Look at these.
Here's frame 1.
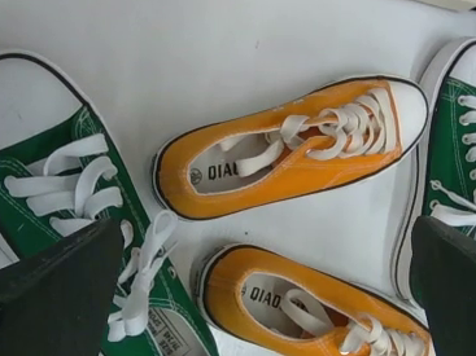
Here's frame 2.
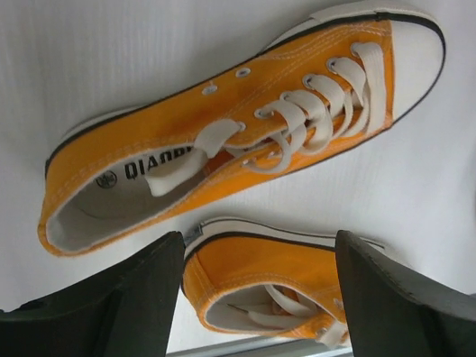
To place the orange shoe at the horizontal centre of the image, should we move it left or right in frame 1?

Left

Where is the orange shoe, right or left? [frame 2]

Right

